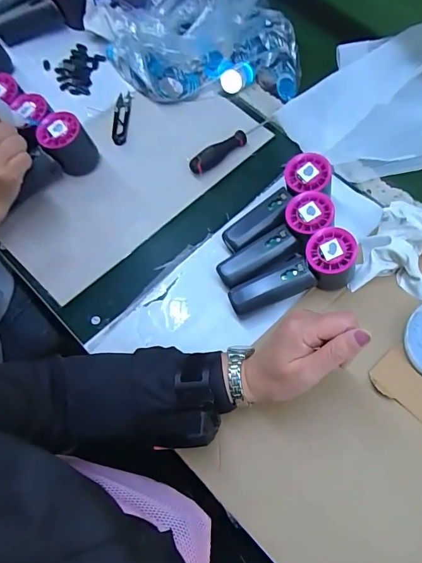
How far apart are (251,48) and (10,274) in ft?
1.701

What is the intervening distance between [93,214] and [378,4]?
664 millimetres

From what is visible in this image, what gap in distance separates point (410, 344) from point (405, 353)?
1.4 cm

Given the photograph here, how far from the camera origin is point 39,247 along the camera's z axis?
0.571 m

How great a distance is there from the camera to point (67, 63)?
2.453ft

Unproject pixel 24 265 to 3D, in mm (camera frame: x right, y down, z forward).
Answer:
(-228, -5, 560)

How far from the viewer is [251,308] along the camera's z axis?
450 millimetres

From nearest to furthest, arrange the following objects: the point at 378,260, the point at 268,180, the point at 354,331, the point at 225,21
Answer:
the point at 354,331 → the point at 378,260 → the point at 268,180 → the point at 225,21

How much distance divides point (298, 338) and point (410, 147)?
1.283 ft

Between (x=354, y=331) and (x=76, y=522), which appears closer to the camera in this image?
(x=76, y=522)

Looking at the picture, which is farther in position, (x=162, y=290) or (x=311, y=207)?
(x=162, y=290)

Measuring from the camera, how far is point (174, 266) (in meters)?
0.522

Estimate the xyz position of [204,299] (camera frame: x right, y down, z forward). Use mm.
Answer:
(-2, 31, 486)

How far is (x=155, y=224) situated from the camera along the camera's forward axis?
55.6cm

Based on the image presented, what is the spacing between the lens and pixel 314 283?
442 mm

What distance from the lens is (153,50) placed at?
670mm

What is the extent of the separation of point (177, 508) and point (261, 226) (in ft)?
1.161

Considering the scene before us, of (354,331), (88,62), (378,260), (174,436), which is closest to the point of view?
(354,331)

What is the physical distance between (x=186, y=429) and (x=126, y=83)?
563 millimetres

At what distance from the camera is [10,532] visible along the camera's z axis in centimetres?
20.9

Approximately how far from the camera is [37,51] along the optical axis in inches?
30.47

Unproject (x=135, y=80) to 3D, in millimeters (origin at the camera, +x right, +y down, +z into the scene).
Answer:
(-96, -279, 686)
